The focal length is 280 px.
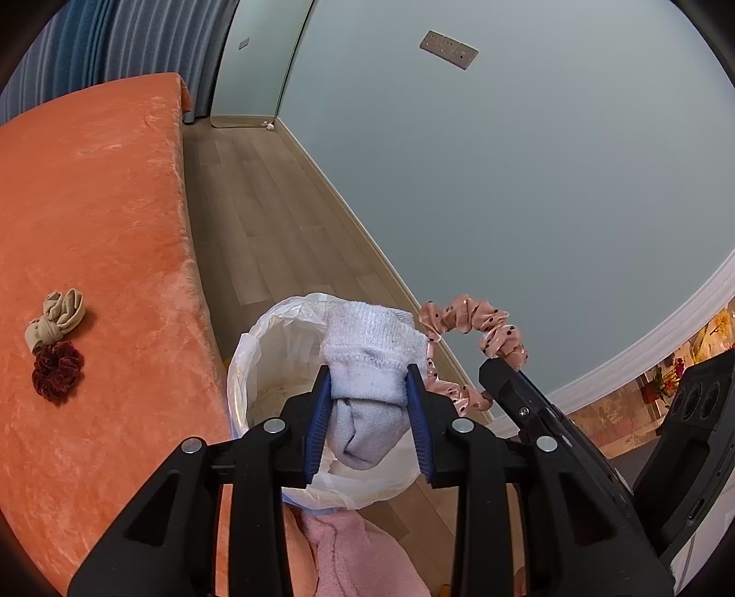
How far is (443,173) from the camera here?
874mm

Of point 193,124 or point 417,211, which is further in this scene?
point 193,124

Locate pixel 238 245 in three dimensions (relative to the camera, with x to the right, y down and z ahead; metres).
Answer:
(-0.495, -0.200, 0.991)

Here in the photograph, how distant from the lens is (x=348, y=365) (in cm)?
10.1

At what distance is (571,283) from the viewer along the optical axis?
646 millimetres

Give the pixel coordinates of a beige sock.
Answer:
(58,317)

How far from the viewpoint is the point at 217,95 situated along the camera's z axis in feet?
4.23

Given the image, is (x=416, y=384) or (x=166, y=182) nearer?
(x=416, y=384)

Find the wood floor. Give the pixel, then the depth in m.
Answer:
(257, 207), 1.152 m

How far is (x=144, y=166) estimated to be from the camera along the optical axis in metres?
0.39

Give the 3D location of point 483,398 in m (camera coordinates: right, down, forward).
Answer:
(0.062, 0.054, 0.137)

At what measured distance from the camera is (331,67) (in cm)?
111.9

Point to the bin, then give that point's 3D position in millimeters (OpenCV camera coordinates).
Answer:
(257,349), at (-120, 56, 288)

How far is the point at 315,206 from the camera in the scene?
1306 millimetres

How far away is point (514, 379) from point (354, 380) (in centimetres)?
8.6

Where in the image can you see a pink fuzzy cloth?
(363,551)

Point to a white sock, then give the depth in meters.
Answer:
[372, 363], 0.100 meters

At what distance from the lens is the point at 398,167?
1.02 meters

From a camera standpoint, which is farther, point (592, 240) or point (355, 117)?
point (355, 117)

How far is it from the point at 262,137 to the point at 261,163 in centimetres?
35.8

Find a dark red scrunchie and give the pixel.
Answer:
[58, 372]

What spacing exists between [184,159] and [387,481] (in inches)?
64.06

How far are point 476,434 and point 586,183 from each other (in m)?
0.79
